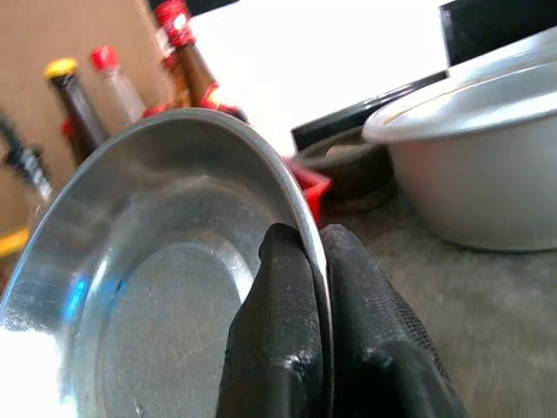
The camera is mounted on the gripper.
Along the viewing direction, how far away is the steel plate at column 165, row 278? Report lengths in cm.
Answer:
15.4 cm from the camera.
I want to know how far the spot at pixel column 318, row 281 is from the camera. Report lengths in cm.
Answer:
Approximately 7.2 cm.
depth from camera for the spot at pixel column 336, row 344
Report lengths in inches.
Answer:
It's roughly 2.5 in from the lens.
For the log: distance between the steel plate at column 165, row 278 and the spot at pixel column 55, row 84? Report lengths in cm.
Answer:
Roughly 28.2 cm in a straight line.
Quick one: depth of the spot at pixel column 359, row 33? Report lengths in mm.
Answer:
Somewhere near 529 mm.
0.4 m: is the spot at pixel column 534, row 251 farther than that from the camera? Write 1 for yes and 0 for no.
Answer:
0
